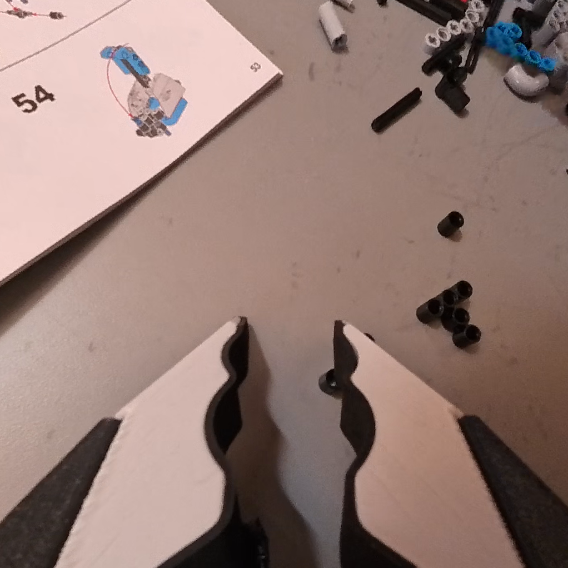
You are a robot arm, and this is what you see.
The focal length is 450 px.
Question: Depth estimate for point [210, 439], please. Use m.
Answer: Around 0.084 metres.

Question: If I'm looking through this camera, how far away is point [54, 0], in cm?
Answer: Around 18.6 centimetres.

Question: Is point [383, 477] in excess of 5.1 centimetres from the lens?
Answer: Yes.

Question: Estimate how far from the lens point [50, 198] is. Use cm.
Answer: Around 15.1 centimetres.

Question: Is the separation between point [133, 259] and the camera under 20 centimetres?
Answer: Yes.

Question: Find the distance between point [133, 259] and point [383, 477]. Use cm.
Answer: Around 11.4 centimetres.

